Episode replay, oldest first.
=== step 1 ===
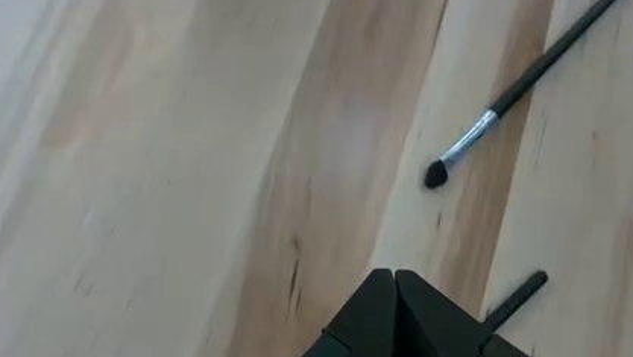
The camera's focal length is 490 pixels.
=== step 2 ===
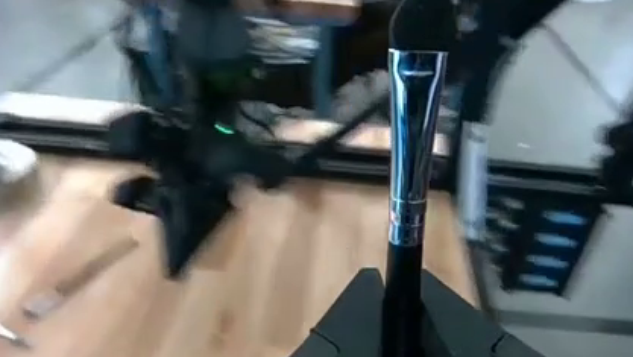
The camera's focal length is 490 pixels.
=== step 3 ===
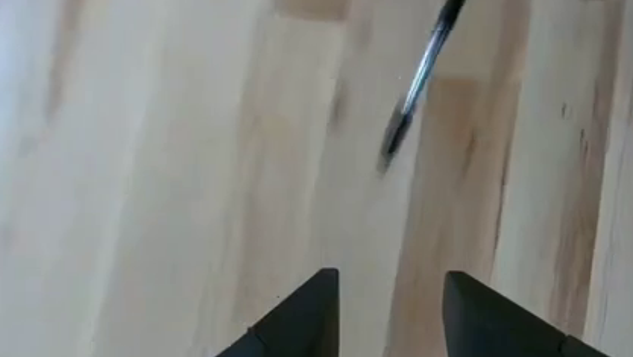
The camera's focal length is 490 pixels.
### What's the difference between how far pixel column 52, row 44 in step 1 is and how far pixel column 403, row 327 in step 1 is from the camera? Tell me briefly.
Just about 9 cm.

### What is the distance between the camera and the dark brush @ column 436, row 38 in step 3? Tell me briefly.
Around 24 cm.

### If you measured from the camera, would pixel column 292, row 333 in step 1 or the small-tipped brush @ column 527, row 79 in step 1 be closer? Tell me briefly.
Pretty sure it's pixel column 292, row 333 in step 1.

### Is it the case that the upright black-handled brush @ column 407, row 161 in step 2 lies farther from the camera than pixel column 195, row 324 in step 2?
no

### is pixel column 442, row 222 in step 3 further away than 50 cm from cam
no

